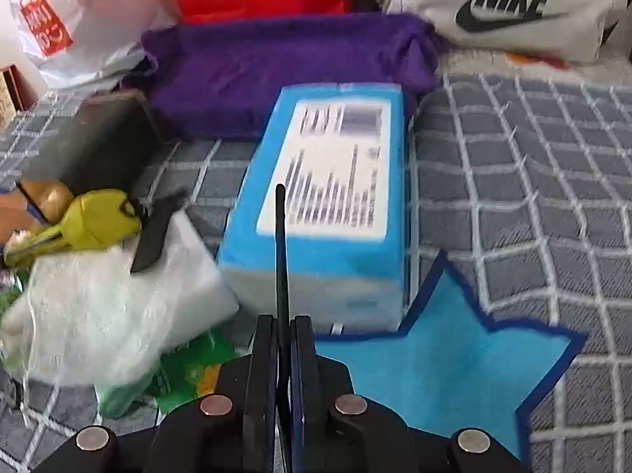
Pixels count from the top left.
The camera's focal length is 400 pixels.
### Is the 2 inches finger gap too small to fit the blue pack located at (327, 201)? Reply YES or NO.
YES

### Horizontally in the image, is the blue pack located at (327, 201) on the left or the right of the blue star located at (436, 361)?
left

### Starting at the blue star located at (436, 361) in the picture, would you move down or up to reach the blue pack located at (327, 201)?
up

